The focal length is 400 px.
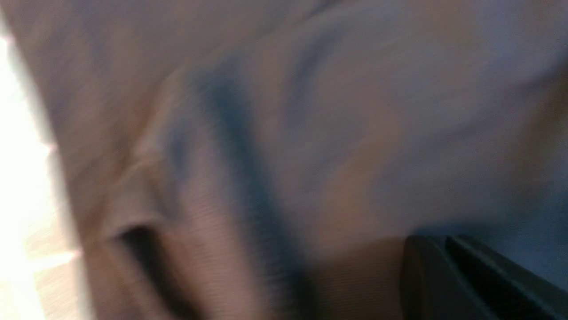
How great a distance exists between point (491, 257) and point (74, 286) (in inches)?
5.35

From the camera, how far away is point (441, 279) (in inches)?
3.71

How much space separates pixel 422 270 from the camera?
0.100m

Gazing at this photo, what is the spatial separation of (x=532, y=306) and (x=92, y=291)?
0.449ft

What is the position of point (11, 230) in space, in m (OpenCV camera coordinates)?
(-0.094, 0.022, 0.138)

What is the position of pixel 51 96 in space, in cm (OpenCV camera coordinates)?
(-8.1, -2.4, 14.0)

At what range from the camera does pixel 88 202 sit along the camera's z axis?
14.4 cm

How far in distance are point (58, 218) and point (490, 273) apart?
0.137m

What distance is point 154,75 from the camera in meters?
0.148

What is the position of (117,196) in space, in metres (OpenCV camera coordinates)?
(-0.060, 0.011, 0.144)

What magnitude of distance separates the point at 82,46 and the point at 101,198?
54 millimetres

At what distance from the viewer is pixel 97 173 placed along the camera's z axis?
0.145 m

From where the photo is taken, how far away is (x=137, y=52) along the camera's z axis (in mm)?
147

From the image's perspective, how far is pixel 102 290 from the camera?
5.76 inches

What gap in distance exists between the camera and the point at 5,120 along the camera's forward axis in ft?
0.443

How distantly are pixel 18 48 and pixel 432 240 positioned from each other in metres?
0.146

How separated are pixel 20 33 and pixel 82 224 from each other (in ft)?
0.225

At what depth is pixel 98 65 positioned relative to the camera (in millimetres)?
144
